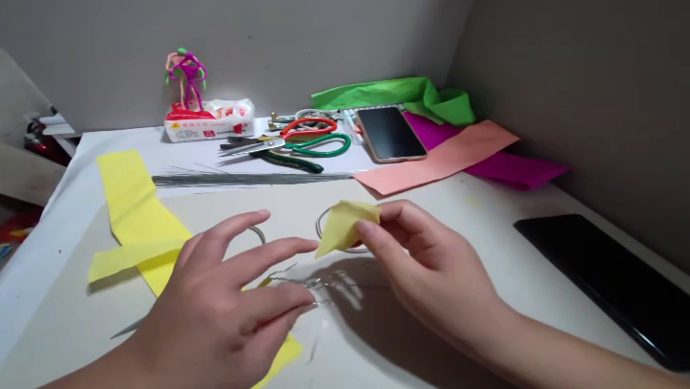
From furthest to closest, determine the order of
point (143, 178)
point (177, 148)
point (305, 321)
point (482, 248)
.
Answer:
point (177, 148) > point (143, 178) > point (482, 248) > point (305, 321)

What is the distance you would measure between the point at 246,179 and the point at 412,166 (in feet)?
0.803

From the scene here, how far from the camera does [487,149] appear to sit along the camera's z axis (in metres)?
0.478

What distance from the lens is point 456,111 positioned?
521 mm

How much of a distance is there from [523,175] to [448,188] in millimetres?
97

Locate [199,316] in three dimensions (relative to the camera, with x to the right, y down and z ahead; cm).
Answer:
(-7.3, 8.1, 15.1)

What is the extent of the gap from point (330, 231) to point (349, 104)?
45.0 centimetres

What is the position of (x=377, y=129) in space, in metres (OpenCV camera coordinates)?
(0.083, -0.235, 0.812)

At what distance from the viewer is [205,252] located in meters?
0.181

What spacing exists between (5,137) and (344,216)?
78.89 inches

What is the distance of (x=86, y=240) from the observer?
0.319m

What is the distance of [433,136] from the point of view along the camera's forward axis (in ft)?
1.681

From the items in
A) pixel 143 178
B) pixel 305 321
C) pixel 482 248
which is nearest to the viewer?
pixel 305 321

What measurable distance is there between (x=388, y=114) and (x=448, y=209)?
464mm

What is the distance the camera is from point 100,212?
1.154 ft

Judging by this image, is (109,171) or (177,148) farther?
(177,148)

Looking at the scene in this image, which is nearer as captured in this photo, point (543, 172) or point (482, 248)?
point (482, 248)

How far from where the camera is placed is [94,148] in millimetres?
473

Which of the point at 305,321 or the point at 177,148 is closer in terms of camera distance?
the point at 305,321

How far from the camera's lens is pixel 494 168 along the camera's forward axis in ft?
1.483

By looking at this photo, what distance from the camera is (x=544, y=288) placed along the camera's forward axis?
33.2 cm

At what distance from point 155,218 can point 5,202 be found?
56.14 inches

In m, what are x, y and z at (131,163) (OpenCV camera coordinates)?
(-0.366, -0.067, 0.443)
